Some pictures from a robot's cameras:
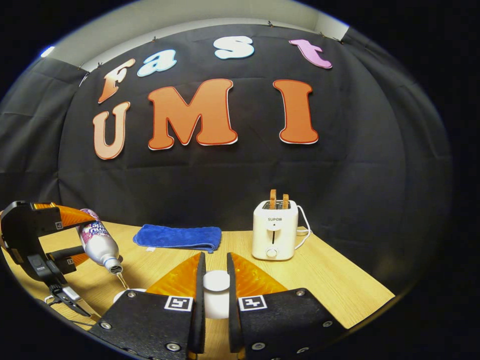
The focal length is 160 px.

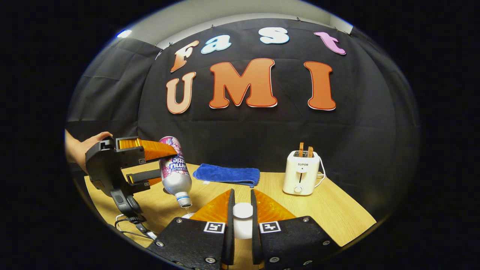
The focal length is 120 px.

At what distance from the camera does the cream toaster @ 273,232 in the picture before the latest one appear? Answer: That's 35.8 centimeters.
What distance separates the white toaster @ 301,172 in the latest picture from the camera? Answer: Roughly 32.2 centimeters.
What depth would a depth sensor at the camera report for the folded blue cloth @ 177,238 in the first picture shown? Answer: Approximately 47.7 centimeters.
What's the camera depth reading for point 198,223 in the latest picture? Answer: Maybe 6.3 centimeters.
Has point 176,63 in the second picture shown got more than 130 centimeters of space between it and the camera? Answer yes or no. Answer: no
